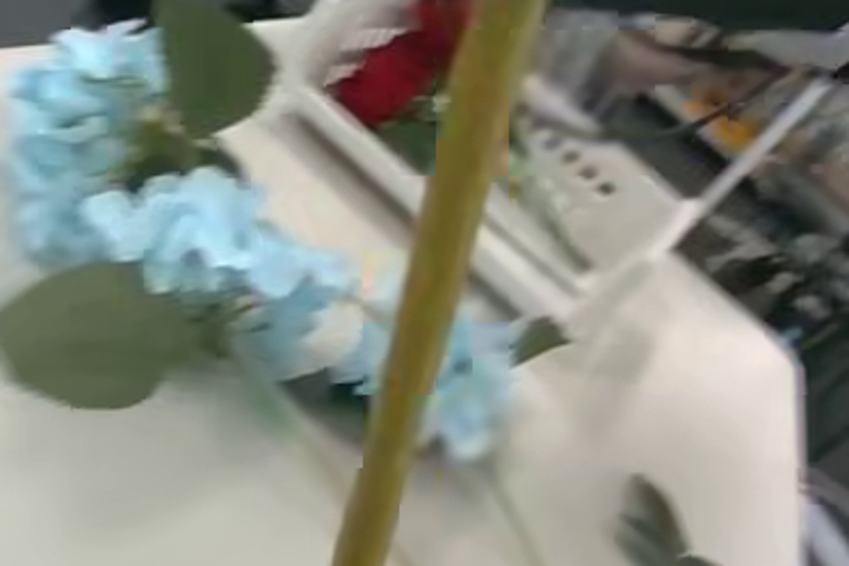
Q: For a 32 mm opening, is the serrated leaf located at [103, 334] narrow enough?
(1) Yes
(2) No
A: (2) No
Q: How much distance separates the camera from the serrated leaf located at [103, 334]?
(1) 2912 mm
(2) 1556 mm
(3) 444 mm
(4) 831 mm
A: (3) 444 mm
